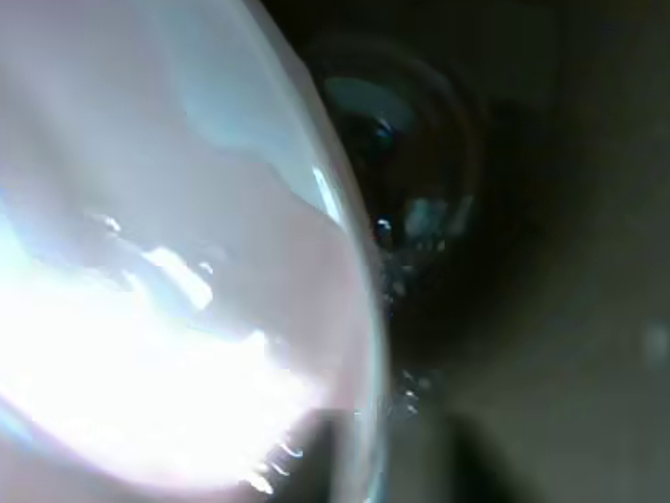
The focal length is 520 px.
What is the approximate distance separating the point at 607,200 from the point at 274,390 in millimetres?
90

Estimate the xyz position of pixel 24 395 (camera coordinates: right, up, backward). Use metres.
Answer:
(-0.101, -0.047, -0.183)

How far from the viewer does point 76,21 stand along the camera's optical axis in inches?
4.43

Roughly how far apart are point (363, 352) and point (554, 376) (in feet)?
0.134

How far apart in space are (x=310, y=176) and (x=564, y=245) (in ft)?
0.164

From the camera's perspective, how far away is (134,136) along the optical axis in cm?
11.9

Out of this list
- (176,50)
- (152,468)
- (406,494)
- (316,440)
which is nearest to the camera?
(316,440)

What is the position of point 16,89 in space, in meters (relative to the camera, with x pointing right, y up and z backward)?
(-0.073, 0.038, -0.128)

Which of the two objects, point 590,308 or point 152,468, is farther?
point 152,468

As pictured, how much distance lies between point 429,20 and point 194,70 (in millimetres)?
49

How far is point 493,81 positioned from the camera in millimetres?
80

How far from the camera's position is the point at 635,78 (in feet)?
0.234

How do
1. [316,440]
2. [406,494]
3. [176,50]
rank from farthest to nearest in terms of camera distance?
[406,494] > [176,50] > [316,440]

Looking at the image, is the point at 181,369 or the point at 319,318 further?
the point at 181,369

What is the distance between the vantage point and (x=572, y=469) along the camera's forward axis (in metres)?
0.104

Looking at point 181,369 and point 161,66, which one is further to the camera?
point 181,369

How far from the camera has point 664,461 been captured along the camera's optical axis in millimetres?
94

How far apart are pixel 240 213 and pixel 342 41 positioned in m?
0.044

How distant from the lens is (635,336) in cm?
8.7

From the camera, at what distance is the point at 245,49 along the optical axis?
0.099 meters

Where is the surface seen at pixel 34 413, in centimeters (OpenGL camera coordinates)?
(-9.9, -5.4, -18.5)

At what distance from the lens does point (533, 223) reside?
8.7cm
